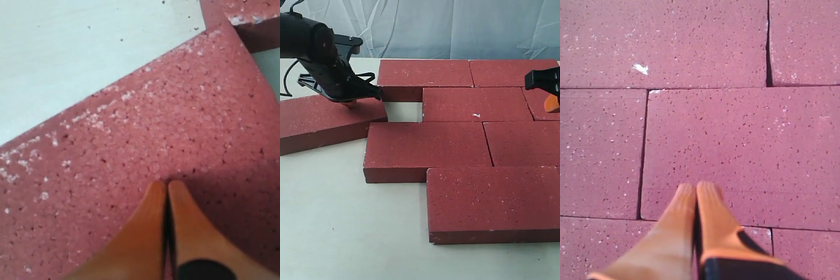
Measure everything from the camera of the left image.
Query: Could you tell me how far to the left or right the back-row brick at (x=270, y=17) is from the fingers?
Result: Right: 4.8 centimeters.
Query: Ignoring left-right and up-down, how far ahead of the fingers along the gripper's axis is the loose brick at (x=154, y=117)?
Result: Approximately 1.9 centimeters.
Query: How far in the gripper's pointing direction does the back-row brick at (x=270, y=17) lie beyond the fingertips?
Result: Approximately 4.5 centimeters.
